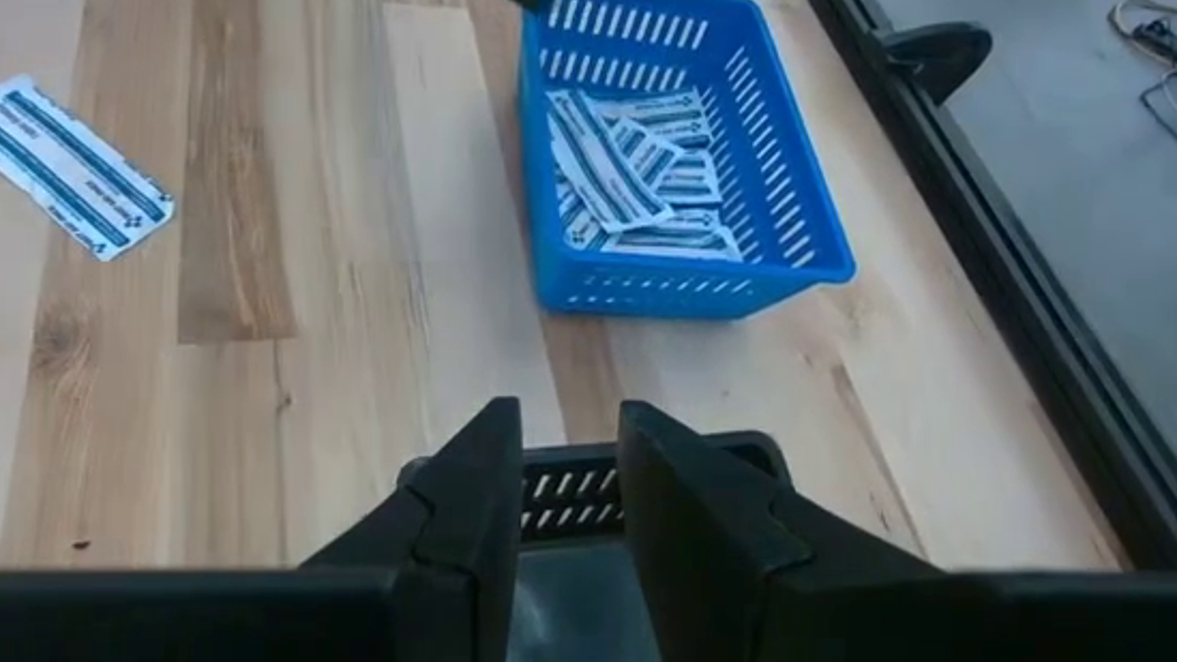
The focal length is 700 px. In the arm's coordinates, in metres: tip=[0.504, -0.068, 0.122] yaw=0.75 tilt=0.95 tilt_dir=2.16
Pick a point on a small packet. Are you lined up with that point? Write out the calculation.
Small packet: at (624, 206)
Going straight down, the gripper lands at: (447, 584)
Gap right in the picture ≈ 0.068 m
Gap up in the picture ≈ 0.157 m
Picture right, in the arm's axes = (cos(yaw), sin(yaw)) = (cos(0.75), sin(0.75)) = (0.732, 0.682)
Picture up, in the arm's axes = (-sin(yaw), cos(yaw)) = (-0.682, 0.732)
Move = gap right × picture right + gap up × picture up = 0.068 × (0.732, 0.682) + 0.157 × (-0.682, 0.732) = (-0.057, 0.161) m
Goal = tip + move = (0.504, -0.068) + (-0.057, 0.161) = (0.447, 0.093) m
Distance to move = √((-0.057)² + 0.161²) = 0.171 m
Lined up (within 0.02 m)? 0.171 ≥ 0.02, so no
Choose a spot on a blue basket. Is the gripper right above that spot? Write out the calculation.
Blue basket: at (639, 35)
Going straight down, the gripper lands at: (447, 584)
Gap right in the picture ≈ 0.072 m
Gap up in the picture ≈ 0.237 m
Picture right, in the arm's axes = (cos(yaw), sin(yaw)) = (cos(0.75), sin(0.75)) = (0.732, 0.682)
Picture up, in the arm's axes = (-sin(yaw), cos(yaw)) = (-0.682, 0.732)
Move = gap right × picture right + gap up × picture up = 0.072 × (0.732, 0.682) + 0.237 × (-0.682, 0.732) = (-0.109, 0.223) m
Goal = tip + move = (0.504, -0.068) + (-0.109, 0.223) = (0.395, 0.155) m
Distance to move = √((-0.109)² + 0.223²) = 0.248 m
Lined up (within 0.02 m)? 0.248 ≥ 0.02, so no
